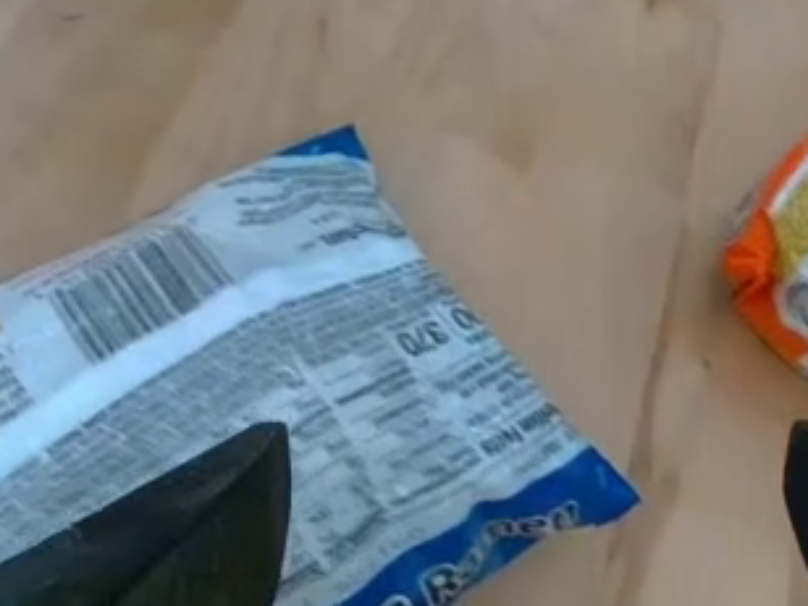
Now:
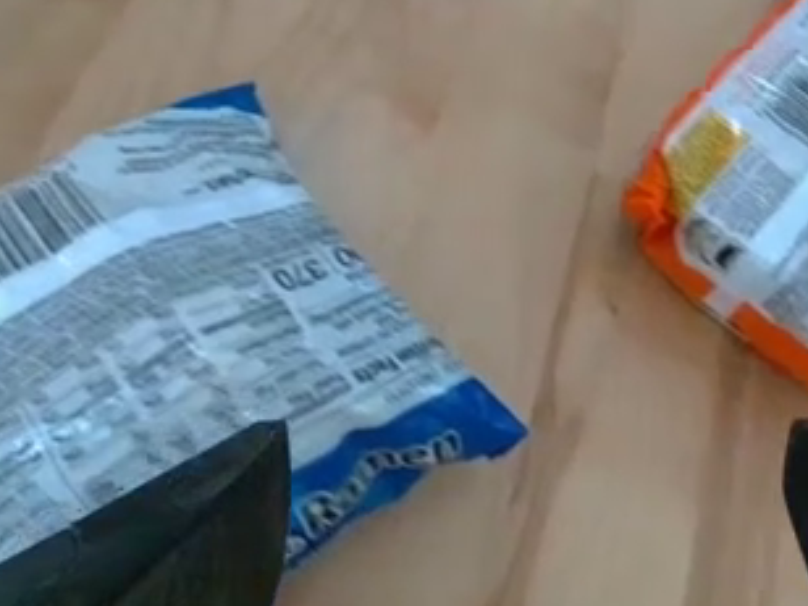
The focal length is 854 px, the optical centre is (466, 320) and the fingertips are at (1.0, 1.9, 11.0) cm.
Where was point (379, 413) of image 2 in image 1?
[506, 485]
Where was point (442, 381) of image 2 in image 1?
[563, 451]
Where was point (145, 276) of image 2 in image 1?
[277, 342]
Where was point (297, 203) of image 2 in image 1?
[413, 260]
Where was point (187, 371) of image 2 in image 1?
[324, 443]
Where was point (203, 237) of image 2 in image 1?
[329, 300]
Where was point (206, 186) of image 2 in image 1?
[322, 241]
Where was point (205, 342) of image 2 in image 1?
[341, 413]
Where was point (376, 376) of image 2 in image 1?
[503, 448]
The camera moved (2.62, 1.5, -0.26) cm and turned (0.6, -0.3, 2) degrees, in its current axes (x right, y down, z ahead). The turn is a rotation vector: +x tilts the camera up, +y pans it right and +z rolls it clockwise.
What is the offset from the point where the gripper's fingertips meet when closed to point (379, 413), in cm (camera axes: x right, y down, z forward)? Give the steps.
Match in image 1: (506, 485)
Lens distortion: small
Without the rotation = (506, 485) rotated by (-0.6, 0.3, -2) degrees = (516, 493)
Parallax in x = 516 − 379 = 137 px
Pixels from centre = 516 − 466 = 50 px
Depth = (focal length × move right − pixels from centre × move ahead) ÷ parallax = (854 × 2.62 − 50 × (-0.26)) ÷ 137 = (2237.48 − (-13)) ÷ 137 = 2250.48 ÷ 137 = 16.4 cm
Right of the camera = (x − centre x) × depth ÷ focal length = (379 − 466) × 16.4 ÷ 854 = -1.7 cm
Down from the camera = (y − centre y) × depth ÷ focal length = (413 − 320) × 16.4 ÷ 854 = 1.8 cm
Offset = (right, down, depth) − fingertips = (-1.7, 1.8, 16.4) − (1.0, 1.9, 11.0) = (-2.7, -0.1, 5.4) cm
Is that point where the fingertips would close? no
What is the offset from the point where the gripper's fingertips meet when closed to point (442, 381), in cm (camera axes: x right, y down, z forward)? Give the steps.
Match in image 1: (563, 451)
Lens distortion: small
Without the rotation = (563, 451) rotated by (-0.6, 0.3, -2) degrees = (572, 457)
Parallax in x = 572 − 442 = 130 px
Pixels from centre = 572 − 466 = 106 px
Depth = (focal length × move right − pixels from centre × move ahead) ÷ parallax = (854 × 2.62 − 106 × (-0.26)) ÷ 130 = (2237.48 − (-27.56)) ÷ 130 = 2265.04 ÷ 130 = 17.4 cm
Right of the camera = (x − centre x) × depth ÷ focal length = (442 − 466) × 17.4 ÷ 854 = -0.5 cm
Down from the camera = (y − centre y) × depth ÷ focal length = (381 − 320) × 17.4 ÷ 854 = 1.2 cm
Offset = (right, down, depth) − fingertips = (-0.5, 1.2, 17.4) − (1.0, 1.9, 11.0) = (-1.5, -0.7, 6.4) cm
Is that point where the fingertips would close? no
